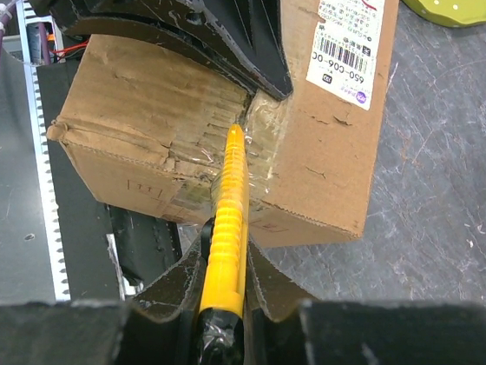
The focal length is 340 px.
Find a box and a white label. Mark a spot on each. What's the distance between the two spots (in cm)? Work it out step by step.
Box: pixel (146, 118), depth ≈ 18.2 cm
White label: pixel (342, 66), depth ≈ 22.4 cm
Difference in the image plane ≈ 12.7 cm
Depth difference = 22.4 - 18.2 = 4.2 cm
Straight-line distance = sqrt(difference in the image plane^2 + depth difference^2) = sqrt(12.7^2 + 4.2^2) = 13.4 cm
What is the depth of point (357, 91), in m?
0.222
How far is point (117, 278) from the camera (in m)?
0.358
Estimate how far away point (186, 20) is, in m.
0.144
